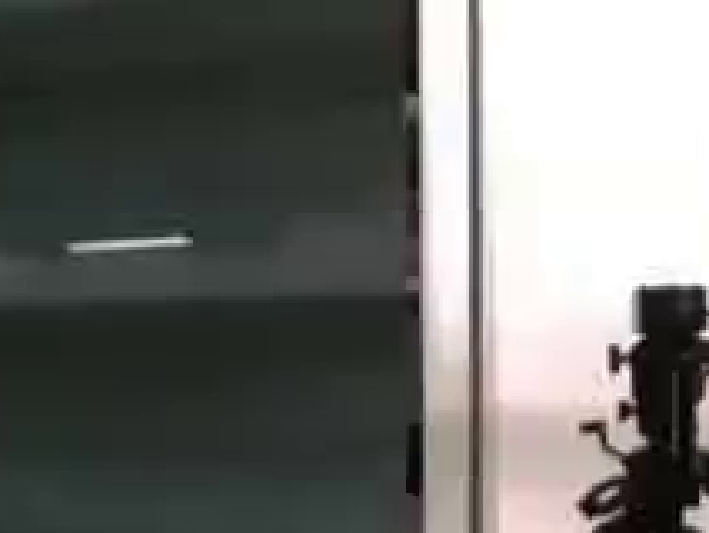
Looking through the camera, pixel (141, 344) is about 154.5 cm away.
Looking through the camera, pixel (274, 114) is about 157.4 cm away.
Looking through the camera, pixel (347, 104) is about 155.7 cm away.
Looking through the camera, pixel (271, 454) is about 148.7 cm away.
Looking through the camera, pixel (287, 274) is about 114.4 cm away.
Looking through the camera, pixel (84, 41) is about 140.1 cm away.
